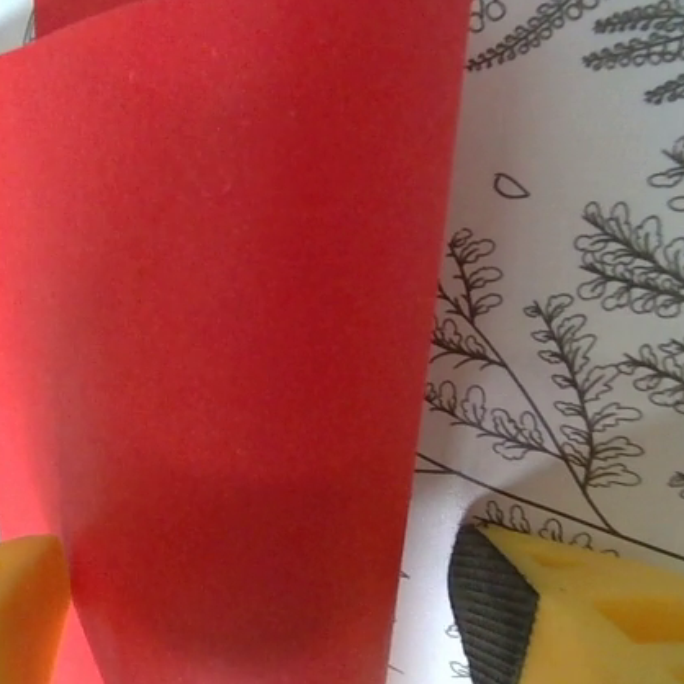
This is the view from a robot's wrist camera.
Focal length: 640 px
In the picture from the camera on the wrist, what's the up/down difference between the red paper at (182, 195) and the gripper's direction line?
About 2.1 inches up.
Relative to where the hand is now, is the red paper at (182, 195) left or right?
Hmm, left.
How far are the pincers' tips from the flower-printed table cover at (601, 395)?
Around 2.0 inches to the flower-printed table cover at (601, 395).
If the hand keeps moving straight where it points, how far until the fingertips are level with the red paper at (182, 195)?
0.2 inches or so.
